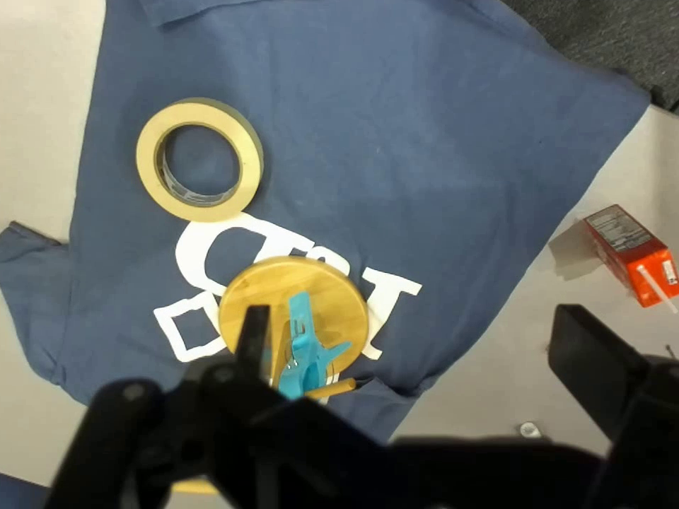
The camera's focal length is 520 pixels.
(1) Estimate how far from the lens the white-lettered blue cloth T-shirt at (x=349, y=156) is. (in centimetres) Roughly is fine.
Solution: ~48 cm
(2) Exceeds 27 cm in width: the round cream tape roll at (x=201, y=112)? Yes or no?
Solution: no
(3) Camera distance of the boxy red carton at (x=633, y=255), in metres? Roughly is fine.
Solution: ~0.41 m
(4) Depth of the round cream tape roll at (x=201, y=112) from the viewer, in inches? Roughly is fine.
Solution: ~17 in
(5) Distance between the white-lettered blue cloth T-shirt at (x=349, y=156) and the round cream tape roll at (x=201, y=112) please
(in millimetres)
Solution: ~137 mm
